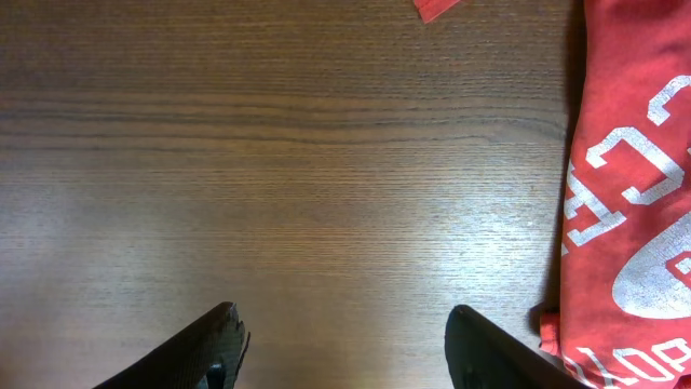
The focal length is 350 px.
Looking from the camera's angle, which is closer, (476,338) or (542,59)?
(476,338)

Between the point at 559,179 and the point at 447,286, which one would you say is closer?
the point at 559,179

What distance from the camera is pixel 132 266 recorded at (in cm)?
26.8

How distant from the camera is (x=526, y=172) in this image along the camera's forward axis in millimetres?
226

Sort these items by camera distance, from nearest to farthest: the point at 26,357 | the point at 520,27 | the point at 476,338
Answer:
1. the point at 476,338
2. the point at 520,27
3. the point at 26,357

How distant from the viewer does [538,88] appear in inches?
7.94

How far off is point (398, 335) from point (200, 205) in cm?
19.0

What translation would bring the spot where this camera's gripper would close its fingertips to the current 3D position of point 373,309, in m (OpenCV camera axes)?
(0.025, 0.058, 0.187)

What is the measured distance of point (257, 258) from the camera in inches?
10.29

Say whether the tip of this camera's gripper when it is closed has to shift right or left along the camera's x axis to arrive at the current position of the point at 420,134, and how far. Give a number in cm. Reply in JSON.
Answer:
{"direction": "right", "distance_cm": 4.8}

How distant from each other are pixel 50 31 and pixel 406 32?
200mm

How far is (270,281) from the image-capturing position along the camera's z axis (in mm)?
271

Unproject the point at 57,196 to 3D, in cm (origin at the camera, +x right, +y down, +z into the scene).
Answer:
(-19.8, 0.1, 24.2)

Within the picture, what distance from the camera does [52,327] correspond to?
0.984 ft

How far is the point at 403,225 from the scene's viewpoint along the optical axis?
245 mm

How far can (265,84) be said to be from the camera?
0.20 m

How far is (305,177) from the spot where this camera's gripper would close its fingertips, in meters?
0.15

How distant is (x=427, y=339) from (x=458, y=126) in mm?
183

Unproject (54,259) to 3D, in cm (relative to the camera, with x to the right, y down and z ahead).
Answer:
(-22.2, 5.1, 26.7)

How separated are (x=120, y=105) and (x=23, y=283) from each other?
0.19 metres

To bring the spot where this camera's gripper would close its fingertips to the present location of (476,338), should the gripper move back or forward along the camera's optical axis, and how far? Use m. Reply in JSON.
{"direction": "back", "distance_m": 0.018}

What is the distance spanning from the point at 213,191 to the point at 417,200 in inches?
5.44

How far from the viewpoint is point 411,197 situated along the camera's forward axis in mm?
236

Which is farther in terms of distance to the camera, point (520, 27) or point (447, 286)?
point (447, 286)

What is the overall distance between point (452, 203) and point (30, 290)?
1.110 ft

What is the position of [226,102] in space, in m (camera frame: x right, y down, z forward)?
(-0.070, -0.055, 0.210)

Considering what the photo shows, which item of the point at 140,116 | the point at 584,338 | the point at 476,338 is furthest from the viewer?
the point at 584,338
